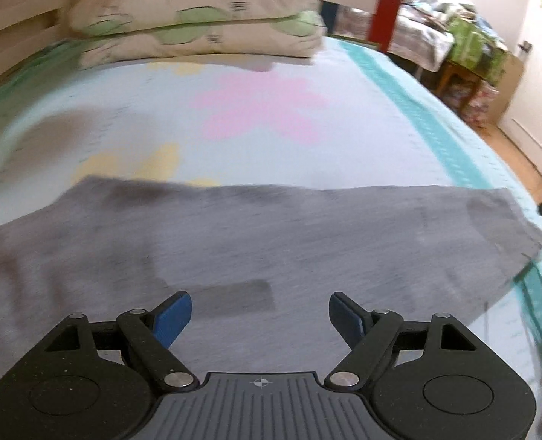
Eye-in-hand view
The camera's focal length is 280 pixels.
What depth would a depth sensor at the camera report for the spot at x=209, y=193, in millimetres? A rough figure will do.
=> 247 mm
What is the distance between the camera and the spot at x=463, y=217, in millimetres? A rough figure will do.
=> 304 mm
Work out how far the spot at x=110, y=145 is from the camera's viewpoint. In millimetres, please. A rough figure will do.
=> 309 mm
